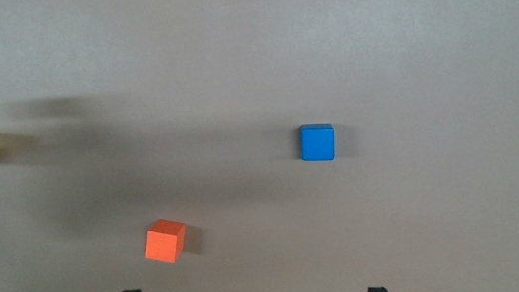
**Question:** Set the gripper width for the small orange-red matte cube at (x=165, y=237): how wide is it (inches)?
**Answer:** 2.3 in

